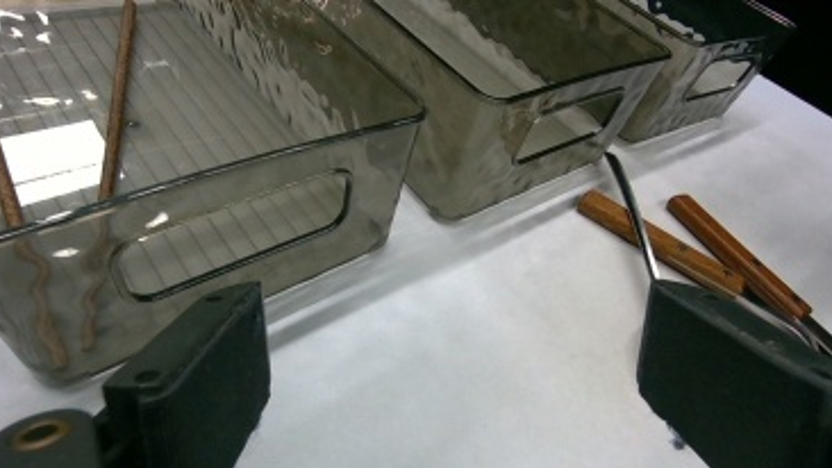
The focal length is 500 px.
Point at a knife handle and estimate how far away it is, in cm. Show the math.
Position in the image: (728, 251)
Edge pixels: (672, 198), (800, 316)
Size in the image = sqrt((800 - 672)^2 + (316 - 198)^2) = 174 px
Real size: about 9.6 cm
Depth = focal length * real size / size in the image = 500 * 9.6 / 174 = 27.6 cm
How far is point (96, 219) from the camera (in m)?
0.128
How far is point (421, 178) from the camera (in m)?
0.259
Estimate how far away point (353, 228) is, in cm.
21.1
